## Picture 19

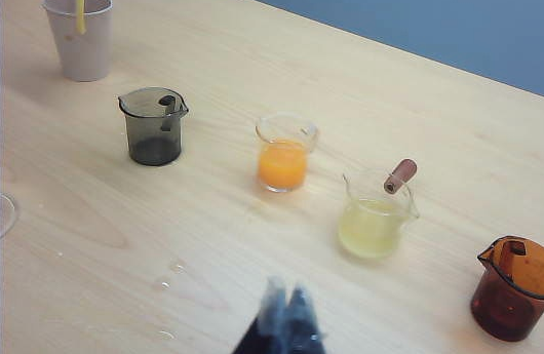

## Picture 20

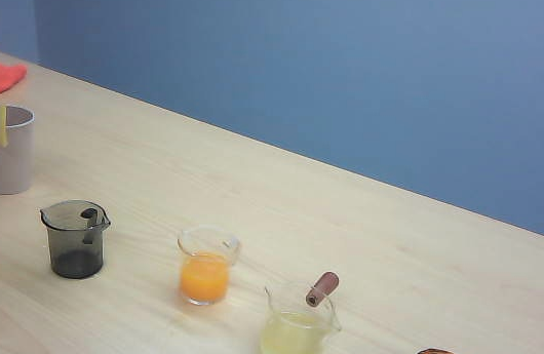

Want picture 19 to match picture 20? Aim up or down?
up
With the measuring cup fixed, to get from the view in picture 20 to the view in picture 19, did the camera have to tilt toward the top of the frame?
no
